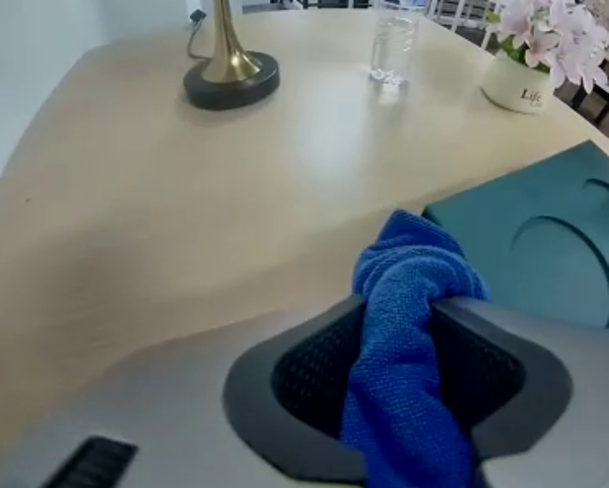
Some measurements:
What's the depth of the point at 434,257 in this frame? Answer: 9.6 centimetres.
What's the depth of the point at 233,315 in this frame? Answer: 18.0 centimetres.
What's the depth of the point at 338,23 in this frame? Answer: 43.8 centimetres.
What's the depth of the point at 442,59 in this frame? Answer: 34.3 centimetres.
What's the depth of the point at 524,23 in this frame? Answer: 14.4 centimetres.
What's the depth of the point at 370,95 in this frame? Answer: 28.5 centimetres.
